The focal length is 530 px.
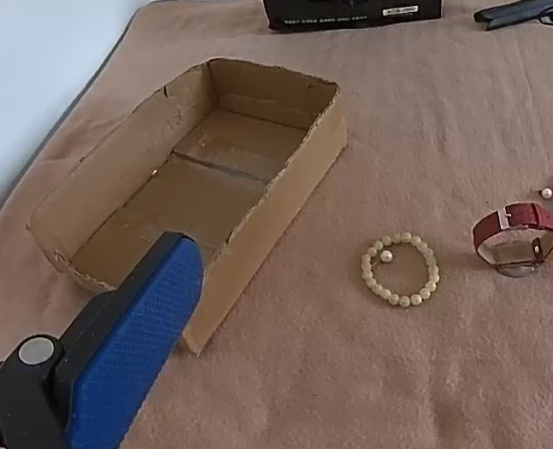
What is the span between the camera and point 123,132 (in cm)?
46.8

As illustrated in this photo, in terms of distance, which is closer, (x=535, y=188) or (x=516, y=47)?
(x=535, y=188)

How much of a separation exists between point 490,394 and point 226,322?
0.19 m

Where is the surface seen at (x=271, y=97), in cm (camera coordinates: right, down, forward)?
(-0.6, -12.2, 50.5)

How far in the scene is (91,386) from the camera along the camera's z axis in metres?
0.08

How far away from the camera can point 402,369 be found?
32.6cm

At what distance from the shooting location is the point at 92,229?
0.46 metres

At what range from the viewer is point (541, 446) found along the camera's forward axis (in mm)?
264

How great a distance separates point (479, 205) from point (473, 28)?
1.009 ft

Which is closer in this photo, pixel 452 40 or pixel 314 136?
pixel 314 136

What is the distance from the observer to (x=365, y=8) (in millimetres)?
622

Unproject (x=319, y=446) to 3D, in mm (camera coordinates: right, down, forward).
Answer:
(18, 137, 305)

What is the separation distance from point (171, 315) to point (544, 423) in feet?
0.85

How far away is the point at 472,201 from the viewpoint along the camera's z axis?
40.3cm

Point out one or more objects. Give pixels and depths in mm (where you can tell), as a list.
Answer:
- cream bead bracelet (401, 268)
- red-strap watch (514, 239)
- pink blanket (501, 405): 290 mm
- empty cardboard box (197, 184): 480 mm

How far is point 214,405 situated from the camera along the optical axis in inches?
13.33

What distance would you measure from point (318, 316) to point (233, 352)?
65 mm

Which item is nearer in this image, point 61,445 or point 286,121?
point 61,445
